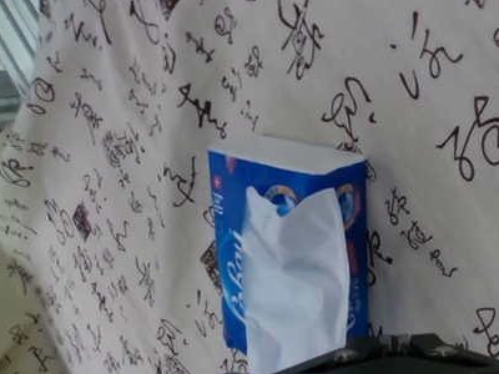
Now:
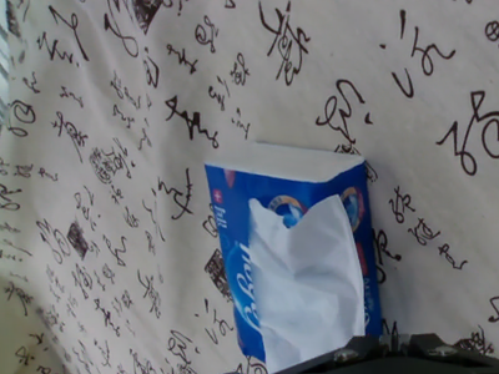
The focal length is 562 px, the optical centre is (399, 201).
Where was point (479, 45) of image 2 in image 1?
[487, 51]
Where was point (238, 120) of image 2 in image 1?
[247, 112]
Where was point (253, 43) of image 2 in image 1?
[269, 36]
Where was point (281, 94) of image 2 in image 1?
[291, 88]
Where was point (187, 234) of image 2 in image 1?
[187, 223]
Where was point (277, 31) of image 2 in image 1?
[293, 26]
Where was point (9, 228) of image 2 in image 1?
[18, 205]
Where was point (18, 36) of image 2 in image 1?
[48, 17]
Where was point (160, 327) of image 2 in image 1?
[152, 315]
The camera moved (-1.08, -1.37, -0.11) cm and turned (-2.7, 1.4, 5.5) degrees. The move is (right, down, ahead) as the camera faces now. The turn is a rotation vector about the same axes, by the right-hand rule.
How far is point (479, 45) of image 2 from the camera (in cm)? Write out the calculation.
Match in image 1: (487, 51)
Lens distortion: small
With the camera's turn undone = (487, 51) rotated by (2.7, -1.4, -5.5) degrees = (458, 16)
Parallax in y = 16 - 45 = -29 px
Pixels from centre = 16 - 201 = -185 px
Depth = (focal length * move down - pixels from centre * move ahead) / parallax = (562 * (-1.37) - (-185) * (-0.11)) / (-29) = (-769.94 - 20.35) / (-29) = -790.29 / (-29) = 27.3 cm
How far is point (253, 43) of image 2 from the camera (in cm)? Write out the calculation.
Match in image 1: (269, 36)
Lens distortion: small
With the camera's turn undone = (269, 36) rotated by (2.7, -1.4, -5.5) degrees = (236, 20)
Parallax in y = 20 - 43 = -23 px
Pixels from centre = 20 - 201 = -181 px
Depth = (focal length * move down - pixels from centre * move ahead) / parallax = (562 * (-1.37) - (-181) * (-0.11)) / (-23) = (-769.94 - 19.91) / (-23) = -789.85 / (-23) = 34.3 cm
